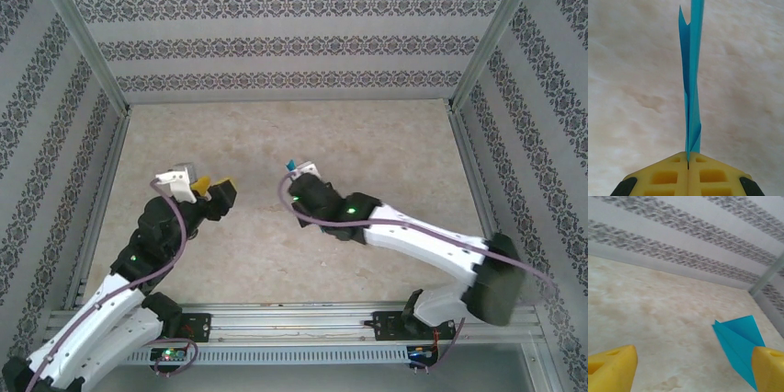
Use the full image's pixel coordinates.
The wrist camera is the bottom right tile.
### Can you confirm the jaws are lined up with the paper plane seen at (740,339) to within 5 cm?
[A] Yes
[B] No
B

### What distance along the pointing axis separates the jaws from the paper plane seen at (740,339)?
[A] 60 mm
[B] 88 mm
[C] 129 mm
C

